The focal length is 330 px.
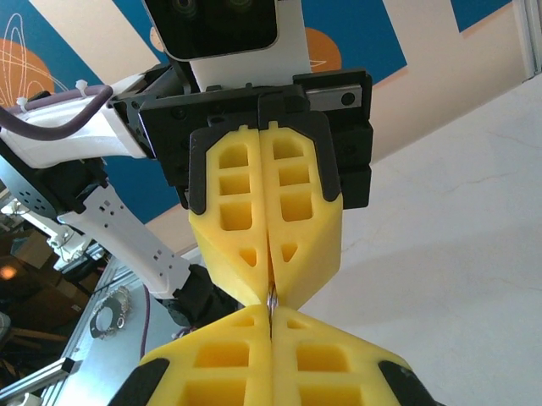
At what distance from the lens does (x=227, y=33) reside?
115mm

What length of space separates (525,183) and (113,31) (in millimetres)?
739

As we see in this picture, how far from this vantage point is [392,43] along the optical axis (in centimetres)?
64.9

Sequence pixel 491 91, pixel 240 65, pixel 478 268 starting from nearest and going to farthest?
pixel 240 65, pixel 478 268, pixel 491 91

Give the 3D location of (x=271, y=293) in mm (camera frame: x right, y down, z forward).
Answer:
(1, 26, 94)

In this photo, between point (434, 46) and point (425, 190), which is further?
point (434, 46)

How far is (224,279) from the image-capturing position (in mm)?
106

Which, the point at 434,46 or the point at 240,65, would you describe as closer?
the point at 240,65

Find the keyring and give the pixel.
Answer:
(271, 298)

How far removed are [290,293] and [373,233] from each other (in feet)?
1.677

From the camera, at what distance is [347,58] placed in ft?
2.164

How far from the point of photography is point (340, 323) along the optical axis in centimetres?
48.3

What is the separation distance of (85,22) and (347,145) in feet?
2.178

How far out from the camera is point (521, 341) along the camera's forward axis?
348mm

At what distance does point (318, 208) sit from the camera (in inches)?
4.10

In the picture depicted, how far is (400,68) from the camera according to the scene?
67.6cm

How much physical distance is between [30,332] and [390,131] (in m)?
3.083

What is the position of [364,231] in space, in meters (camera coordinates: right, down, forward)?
(0.169, 0.050, 0.592)
